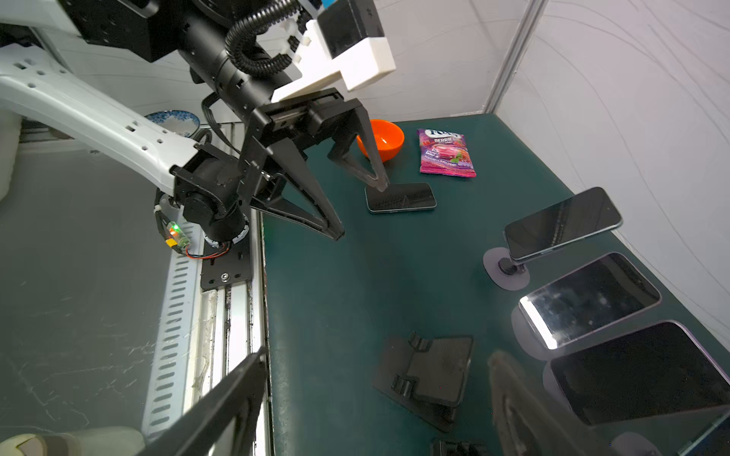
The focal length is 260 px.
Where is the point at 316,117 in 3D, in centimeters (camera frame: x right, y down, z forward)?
(-5.1, -8.0, 21.4)

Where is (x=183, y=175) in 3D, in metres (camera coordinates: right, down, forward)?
(-0.244, -0.052, 0.321)

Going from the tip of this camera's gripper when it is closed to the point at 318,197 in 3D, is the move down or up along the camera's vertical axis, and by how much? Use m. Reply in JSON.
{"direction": "up", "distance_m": 0.066}

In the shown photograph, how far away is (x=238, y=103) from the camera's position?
0.214 m

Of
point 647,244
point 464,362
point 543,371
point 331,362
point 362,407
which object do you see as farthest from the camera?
point 647,244

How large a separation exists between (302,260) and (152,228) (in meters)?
0.261

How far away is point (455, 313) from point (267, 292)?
0.301 meters

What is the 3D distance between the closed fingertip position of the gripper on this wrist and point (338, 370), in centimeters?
29.4

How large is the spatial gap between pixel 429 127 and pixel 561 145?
13.51 inches

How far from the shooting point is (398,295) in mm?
423

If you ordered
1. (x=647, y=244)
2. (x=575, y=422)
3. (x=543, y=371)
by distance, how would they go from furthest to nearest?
(x=647, y=244), (x=543, y=371), (x=575, y=422)

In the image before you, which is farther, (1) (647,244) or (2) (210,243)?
(1) (647,244)

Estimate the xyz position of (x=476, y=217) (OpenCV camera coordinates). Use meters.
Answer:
(0.210, -0.004, 0.548)

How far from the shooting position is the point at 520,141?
0.760m

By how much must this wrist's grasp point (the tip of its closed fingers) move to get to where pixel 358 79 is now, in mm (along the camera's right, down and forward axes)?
(-12, -135, 71)

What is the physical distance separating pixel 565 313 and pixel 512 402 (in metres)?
0.348

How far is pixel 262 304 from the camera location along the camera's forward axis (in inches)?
15.34

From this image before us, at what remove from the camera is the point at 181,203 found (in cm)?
34.0

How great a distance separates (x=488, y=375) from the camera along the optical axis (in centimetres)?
36.6

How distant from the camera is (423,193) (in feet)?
1.842

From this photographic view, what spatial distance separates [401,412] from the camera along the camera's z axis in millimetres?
328

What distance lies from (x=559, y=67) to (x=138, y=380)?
976 mm

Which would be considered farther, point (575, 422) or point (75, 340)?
point (75, 340)

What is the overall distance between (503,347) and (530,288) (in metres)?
0.125

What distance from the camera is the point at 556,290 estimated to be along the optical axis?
1.189 feet

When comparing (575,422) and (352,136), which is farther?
(352,136)

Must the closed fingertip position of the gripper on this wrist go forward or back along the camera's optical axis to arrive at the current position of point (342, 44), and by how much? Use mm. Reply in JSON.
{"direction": "forward", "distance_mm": 66}
